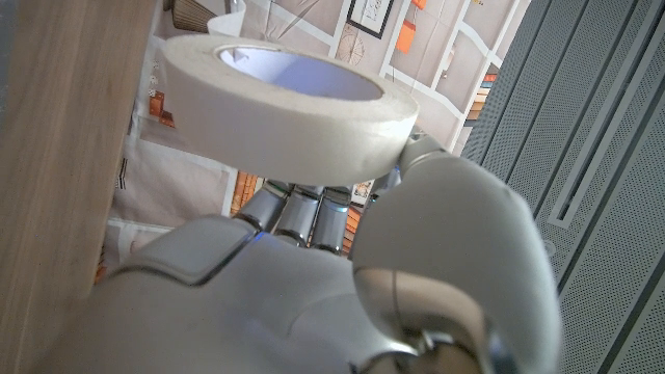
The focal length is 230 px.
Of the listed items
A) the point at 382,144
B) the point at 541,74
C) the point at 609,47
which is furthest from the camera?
the point at 541,74

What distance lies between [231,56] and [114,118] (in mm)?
484

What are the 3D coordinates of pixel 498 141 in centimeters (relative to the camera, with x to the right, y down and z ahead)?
(98.2, -30.0, 140.3)

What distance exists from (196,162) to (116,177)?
0.502 ft

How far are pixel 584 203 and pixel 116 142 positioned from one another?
1.560 m

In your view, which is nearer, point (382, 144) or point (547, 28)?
point (382, 144)

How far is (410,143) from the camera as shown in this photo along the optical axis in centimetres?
9.8

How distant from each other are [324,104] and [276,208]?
6.1cm

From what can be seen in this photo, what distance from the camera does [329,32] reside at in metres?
0.540

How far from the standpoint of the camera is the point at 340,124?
0.072 meters

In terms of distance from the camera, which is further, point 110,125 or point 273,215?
point 110,125

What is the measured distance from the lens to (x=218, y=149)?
0.255 feet

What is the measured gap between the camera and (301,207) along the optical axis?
4.80 inches

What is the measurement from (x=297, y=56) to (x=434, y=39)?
63.0 centimetres

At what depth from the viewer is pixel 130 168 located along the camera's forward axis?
50.3 cm

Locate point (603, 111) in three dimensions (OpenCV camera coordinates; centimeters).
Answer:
(114.4, -33.1, 99.2)

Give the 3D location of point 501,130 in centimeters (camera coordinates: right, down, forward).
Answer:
(100.1, -36.4, 140.3)

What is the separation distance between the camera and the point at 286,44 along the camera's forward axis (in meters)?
0.520

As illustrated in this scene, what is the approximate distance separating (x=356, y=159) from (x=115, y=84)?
531mm

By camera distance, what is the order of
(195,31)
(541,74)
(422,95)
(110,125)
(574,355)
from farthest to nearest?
(541,74) > (574,355) > (422,95) > (195,31) > (110,125)

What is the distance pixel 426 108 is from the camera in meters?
0.668

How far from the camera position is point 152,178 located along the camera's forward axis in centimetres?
52.0

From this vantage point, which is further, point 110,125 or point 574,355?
point 574,355
